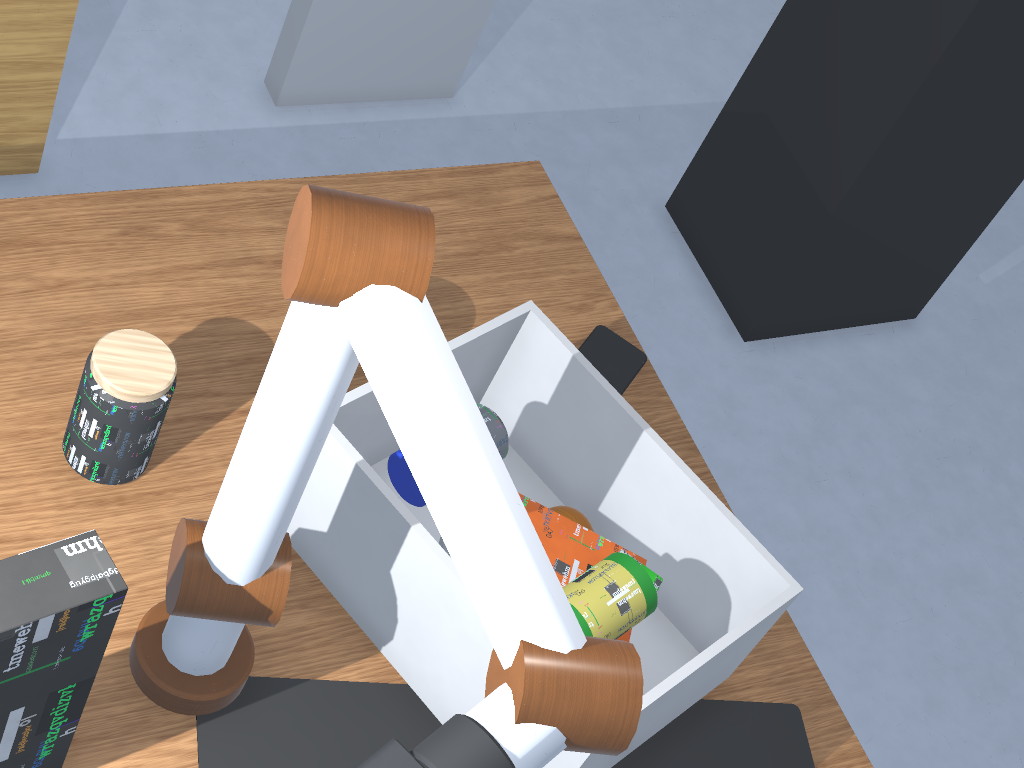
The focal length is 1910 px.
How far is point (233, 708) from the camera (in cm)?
172.4
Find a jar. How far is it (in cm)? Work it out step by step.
Position in the image: (120, 406)
Opposite edges: (77, 392), (162, 421)
Size in the image = √((162 − 77)² + (421 − 392)²) = 90 px
True size ≈ 8.1 cm
Distance from the camera = focal length × true size / size in the image = 1910 × 8.1 / 90 = 171.9 cm
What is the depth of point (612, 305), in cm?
223.0
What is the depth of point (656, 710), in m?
1.738
